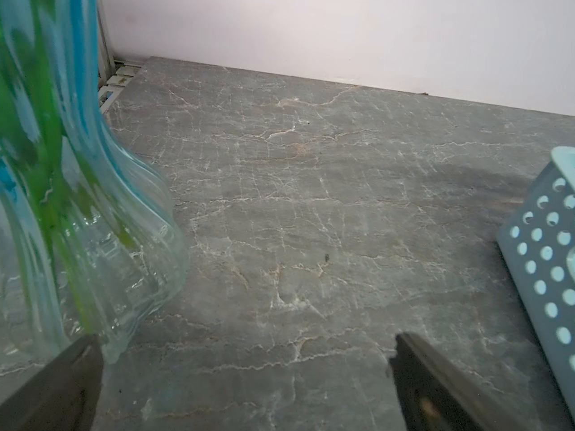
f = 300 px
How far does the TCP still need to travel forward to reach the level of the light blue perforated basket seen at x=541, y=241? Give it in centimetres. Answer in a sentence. Along the tool axis, the light blue perforated basket sits beyond the tool tip by 10.3 centimetres.
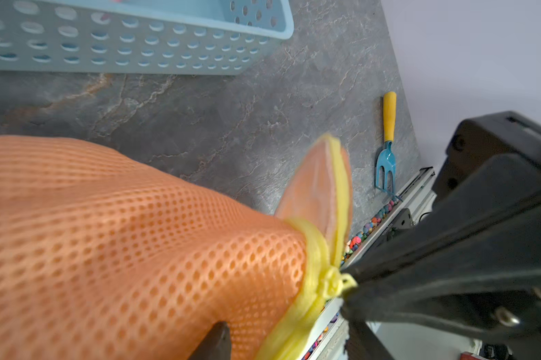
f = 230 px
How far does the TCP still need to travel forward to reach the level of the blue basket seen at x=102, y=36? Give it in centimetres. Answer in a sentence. Along the tool axis, the blue basket sits beyond the tool tip by 11.0 centimetres.
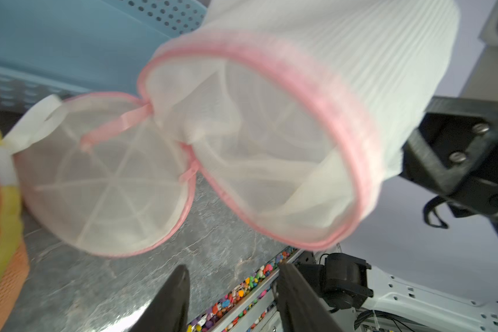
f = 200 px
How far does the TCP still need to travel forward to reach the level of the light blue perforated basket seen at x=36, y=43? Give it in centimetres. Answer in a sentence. Along the tool axis, the light blue perforated basket sits beyond the tool tip by 19.8 centimetres.
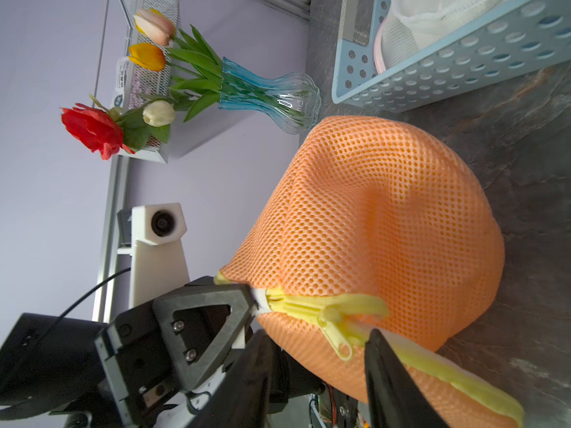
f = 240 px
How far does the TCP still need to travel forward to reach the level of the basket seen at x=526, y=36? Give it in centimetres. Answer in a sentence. Along the tool axis, the basket seen at x=526, y=36 sits beyond the tool tip by 9.1 centimetres.
